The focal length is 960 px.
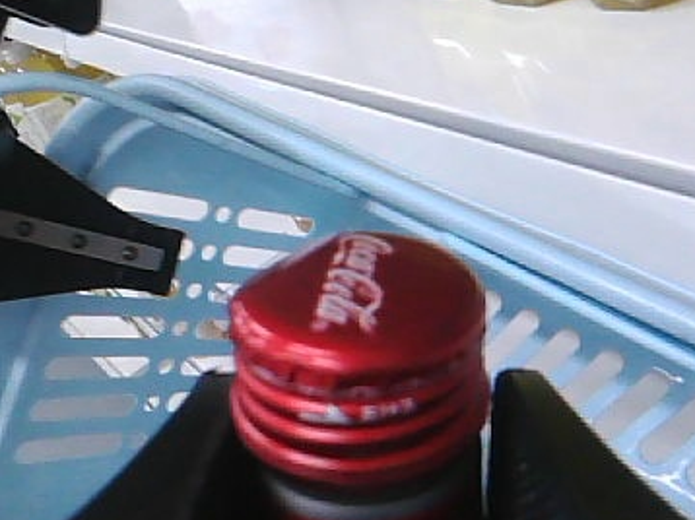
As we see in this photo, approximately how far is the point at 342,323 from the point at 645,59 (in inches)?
10.55

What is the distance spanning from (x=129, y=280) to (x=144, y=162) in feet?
0.145

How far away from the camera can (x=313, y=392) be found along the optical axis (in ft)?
0.299

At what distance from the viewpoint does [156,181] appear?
0.326 metres

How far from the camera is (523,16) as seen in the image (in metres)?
0.405

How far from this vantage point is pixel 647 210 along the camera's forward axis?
27.7 cm

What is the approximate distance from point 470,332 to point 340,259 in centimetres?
1.6

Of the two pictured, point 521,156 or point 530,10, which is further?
point 530,10

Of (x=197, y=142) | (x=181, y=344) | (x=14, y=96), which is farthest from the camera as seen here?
(x=181, y=344)

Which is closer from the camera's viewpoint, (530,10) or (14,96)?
(14,96)

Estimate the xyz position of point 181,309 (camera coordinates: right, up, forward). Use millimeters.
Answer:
(-63, -19, 374)

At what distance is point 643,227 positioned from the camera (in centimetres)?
28.0

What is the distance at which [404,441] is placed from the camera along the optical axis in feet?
0.313

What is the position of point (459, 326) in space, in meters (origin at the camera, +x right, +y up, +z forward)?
(0.011, -0.007, 0.095)

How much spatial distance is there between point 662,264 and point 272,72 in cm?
26.0

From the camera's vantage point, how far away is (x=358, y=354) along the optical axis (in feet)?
0.296

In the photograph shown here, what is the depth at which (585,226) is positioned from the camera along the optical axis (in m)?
0.303

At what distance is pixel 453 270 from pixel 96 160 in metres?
0.236

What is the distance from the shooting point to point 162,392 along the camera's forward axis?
0.383 meters

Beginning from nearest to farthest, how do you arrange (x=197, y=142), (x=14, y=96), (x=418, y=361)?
(x=418, y=361) → (x=14, y=96) → (x=197, y=142)

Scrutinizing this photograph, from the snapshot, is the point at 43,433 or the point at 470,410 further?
the point at 43,433

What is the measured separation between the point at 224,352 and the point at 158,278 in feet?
0.375

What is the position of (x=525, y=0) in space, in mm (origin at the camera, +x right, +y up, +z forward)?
(77, 112, 410)
